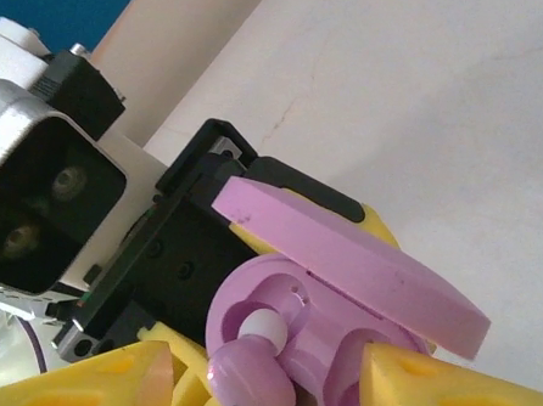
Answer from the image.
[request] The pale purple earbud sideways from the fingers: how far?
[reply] Probably 3 millimetres to the left.
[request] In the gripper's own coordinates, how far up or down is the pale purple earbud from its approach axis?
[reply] 7 millimetres down in the tool frame.
